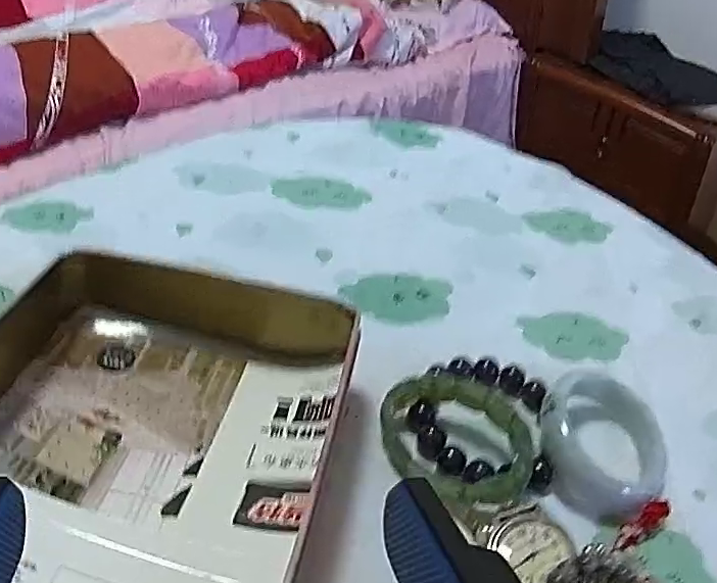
What's the straight distance from the point at (x=656, y=105) over to the point at (x=504, y=115) (mm)? Number only.
390
At what distance from the camera does the point at (x=490, y=134) appear (mm)? Number only.
1482
If you measured from the camera, how much farther would the point at (x=504, y=115) be than the point at (x=271, y=403) (mm)? Number only.
1223
In this image, which is closer: the point at (x=264, y=147) or the point at (x=245, y=540)?
point at (x=245, y=540)
Say which is more distant from the camera: the point at (x=656, y=105) or the point at (x=632, y=473).
point at (x=656, y=105)
